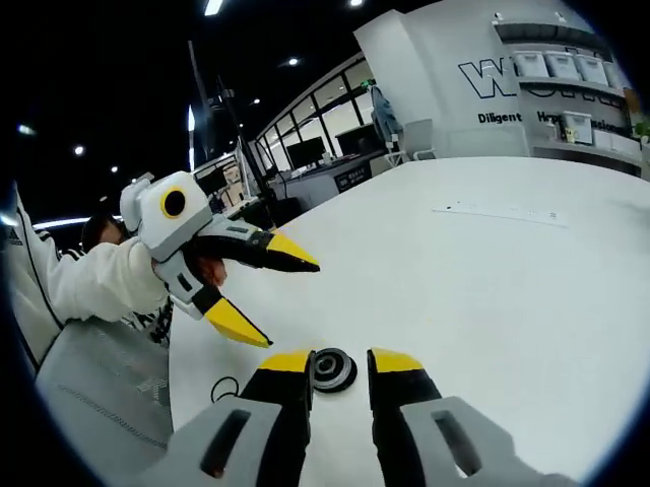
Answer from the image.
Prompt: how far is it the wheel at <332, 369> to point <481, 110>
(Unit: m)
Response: About 2.576 metres.

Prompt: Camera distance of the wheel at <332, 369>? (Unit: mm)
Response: About 158 millimetres.

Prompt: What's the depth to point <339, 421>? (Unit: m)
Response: About 0.129 metres.

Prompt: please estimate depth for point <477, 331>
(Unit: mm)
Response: About 153 millimetres.

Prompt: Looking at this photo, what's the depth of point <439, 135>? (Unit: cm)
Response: About 183.0 centimetres.

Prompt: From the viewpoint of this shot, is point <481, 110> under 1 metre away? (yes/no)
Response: No.

